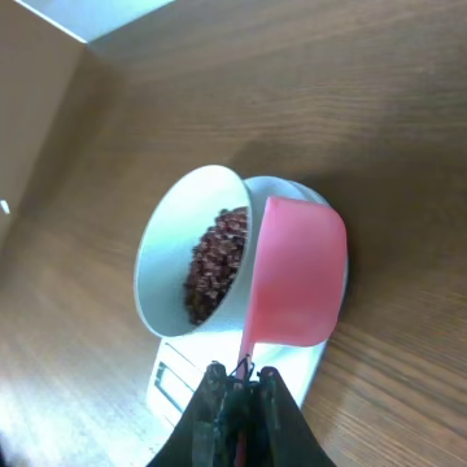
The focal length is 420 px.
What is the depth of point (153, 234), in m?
0.326
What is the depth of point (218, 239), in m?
0.318
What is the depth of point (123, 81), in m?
0.719
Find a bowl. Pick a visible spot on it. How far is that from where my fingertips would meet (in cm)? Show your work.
Where the fingertips would meet: at (249, 387), depth ≈ 9.5 cm
Bowl: at (209, 190), depth ≈ 31.3 cm
Forward = object depth − fingertip depth = 31.3 − 9.5 = 21.8 cm
Right of the fingertips ≈ -3.0 cm
Down from the fingertips ≈ -6.7 cm
Distance = √(forward² + right² + down²) = √(21.8² + (-3.0)² + (-6.7)²) = 23.0 cm
